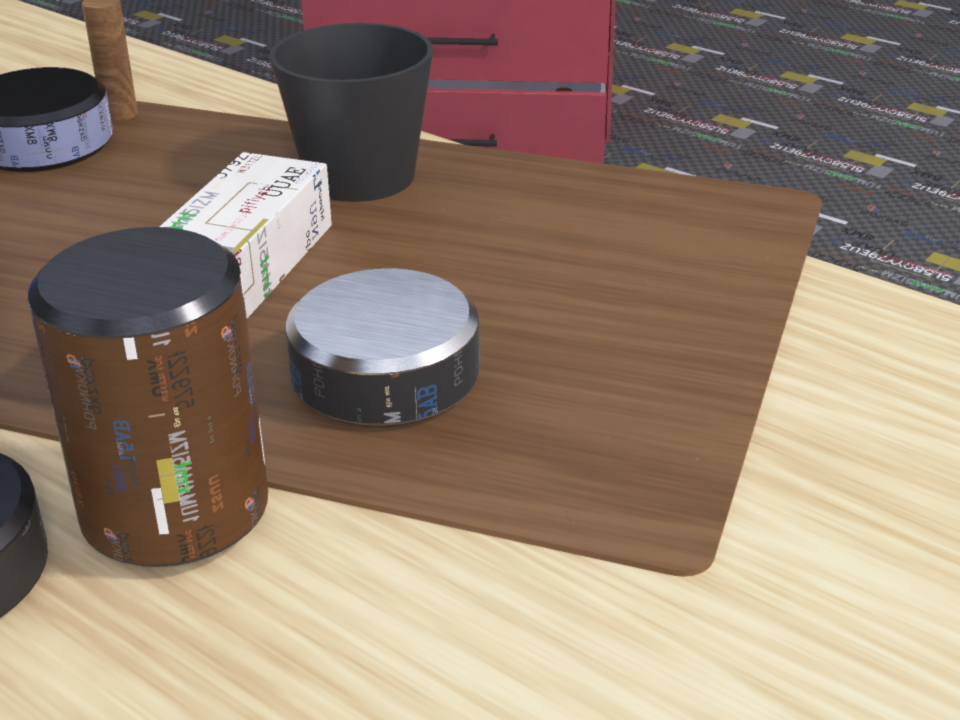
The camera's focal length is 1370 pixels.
Could you estimate how far the cup at (356, 112) is from the camera in inches?

28.7 inches

Would you say the surface at (389, 87) or the cylinder at (111, 55) is farther from the camera?

the cylinder at (111, 55)

Tell me how far into the scene the can at (153, 393) sits, measured from the camera. [inches]

18.5 inches

How far away from the viewer does the surface at (223, 529) sit in inches?

20.3 inches

The surface at (313, 42) is how far from the camera in inches?

30.9 inches

What's the range from the camera to the surface at (242, 419) in inches?

19.8 inches

Is it the surface at (687, 269) or the surface at (512, 518) that's closer to the camera?

the surface at (512, 518)

From the camera, how far is the surface at (90, 230) in inches?

29.3 inches

